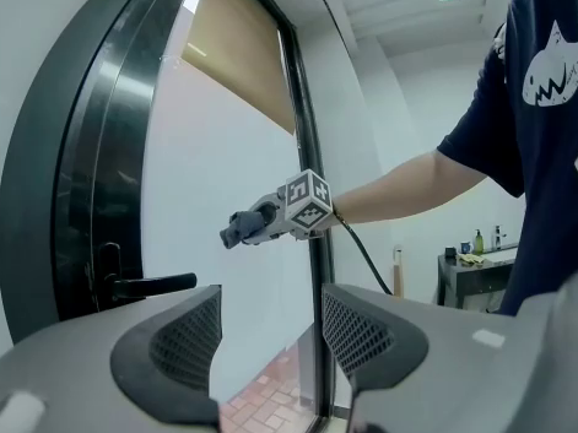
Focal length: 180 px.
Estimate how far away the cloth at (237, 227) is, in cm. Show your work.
Physical size ≈ 10.4 cm
Edge pixels: (221, 238), (263, 212)
Size in the image = √((263 - 221)² + (238 - 212)²) = 49 px
Distance = focal length × physical size / size in the image = 180 × 10.4 / 49 = 38.2 cm
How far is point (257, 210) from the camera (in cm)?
40.7
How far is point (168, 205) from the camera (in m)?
0.31
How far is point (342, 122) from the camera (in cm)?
85.4
